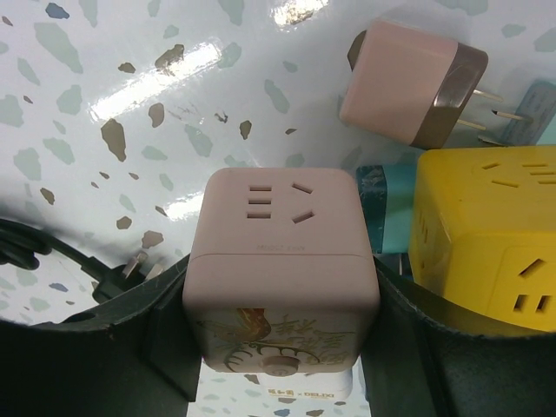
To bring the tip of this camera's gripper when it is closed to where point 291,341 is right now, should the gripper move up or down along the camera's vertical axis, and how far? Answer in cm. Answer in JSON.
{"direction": "down", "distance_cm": 2.1}

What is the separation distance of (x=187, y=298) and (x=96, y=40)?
0.14 metres

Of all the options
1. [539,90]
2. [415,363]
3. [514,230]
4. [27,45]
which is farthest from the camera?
[27,45]

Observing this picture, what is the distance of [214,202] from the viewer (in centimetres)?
11.6

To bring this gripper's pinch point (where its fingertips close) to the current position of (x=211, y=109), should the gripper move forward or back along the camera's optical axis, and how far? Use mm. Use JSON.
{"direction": "forward", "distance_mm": 24}

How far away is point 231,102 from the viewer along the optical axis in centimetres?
17.0

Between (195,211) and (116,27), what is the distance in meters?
0.10

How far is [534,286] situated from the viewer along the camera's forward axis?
10.1 centimetres

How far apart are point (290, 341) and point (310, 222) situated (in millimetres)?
37

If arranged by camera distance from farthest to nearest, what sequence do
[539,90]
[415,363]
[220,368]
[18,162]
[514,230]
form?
[18,162]
[539,90]
[220,368]
[514,230]
[415,363]

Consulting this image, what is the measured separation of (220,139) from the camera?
0.597 feet

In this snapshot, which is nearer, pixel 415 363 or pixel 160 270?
pixel 415 363

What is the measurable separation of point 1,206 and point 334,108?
0.24 metres

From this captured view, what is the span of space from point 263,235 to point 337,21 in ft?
0.33

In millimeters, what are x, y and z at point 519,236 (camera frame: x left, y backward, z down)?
(-65, -94, 6)

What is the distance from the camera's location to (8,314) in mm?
307

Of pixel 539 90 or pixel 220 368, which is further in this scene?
pixel 539 90

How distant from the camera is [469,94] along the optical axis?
0.13 metres

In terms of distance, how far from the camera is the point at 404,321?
8.0 cm

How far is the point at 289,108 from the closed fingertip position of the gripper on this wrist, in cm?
7.2

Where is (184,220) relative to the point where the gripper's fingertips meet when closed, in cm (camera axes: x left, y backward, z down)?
(6.2, -6.7, -1.4)

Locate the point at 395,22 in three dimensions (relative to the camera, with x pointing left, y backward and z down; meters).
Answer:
(-0.046, -0.141, -0.080)

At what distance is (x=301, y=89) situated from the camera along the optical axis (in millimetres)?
162

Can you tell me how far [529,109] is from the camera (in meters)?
0.14

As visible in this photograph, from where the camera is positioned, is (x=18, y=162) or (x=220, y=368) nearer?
(x=220, y=368)

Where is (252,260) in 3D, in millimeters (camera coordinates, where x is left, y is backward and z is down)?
(9, -97, 13)

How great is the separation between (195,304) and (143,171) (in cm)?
13.3
